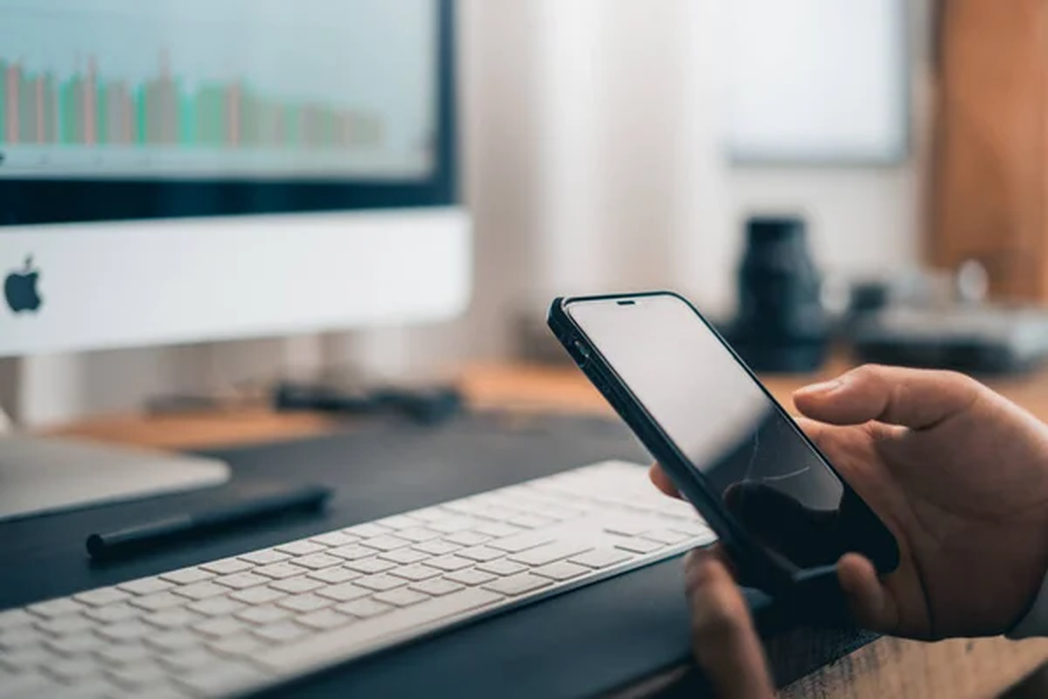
Range to the black phone case? I need it in millimetres. Tell me briefly.
Around 696 millimetres.

the depth at the smartphone? I need it in millimetres. Tell me briefly.
Depth: 729 millimetres.

